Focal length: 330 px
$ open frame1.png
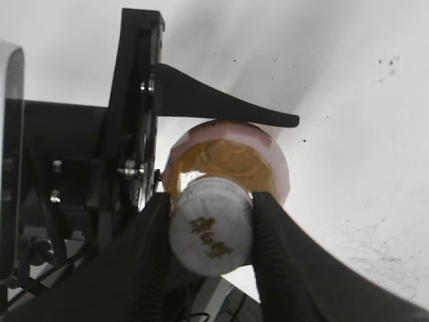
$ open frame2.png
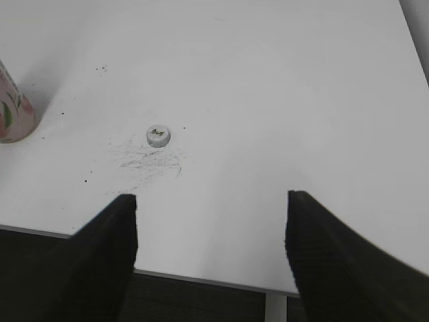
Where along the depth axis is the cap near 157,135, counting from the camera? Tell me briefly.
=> Estimated at 16.5 in.
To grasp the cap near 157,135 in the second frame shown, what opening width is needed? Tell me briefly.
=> About 1.2 in, judging by the image.
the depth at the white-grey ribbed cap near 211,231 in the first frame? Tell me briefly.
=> 4.1 in or so.
